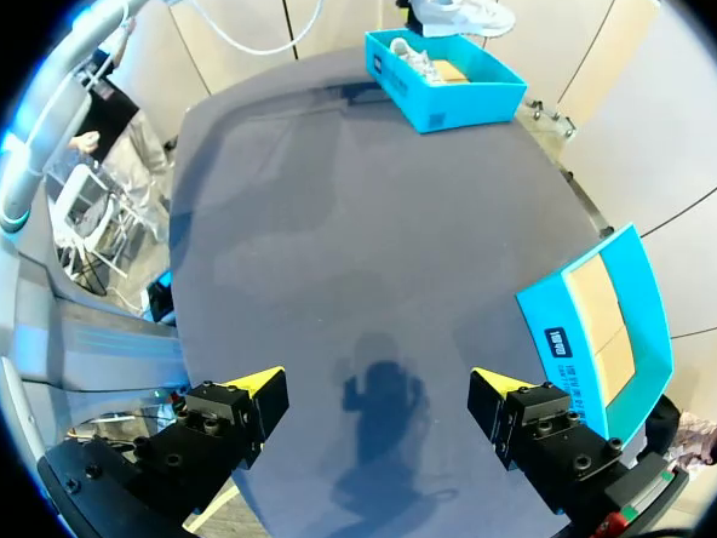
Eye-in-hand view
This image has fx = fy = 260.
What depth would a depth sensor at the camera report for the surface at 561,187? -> 46.8 cm.
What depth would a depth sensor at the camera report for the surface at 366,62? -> 59.5 cm.
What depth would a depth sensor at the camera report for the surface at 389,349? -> 39.4 cm.
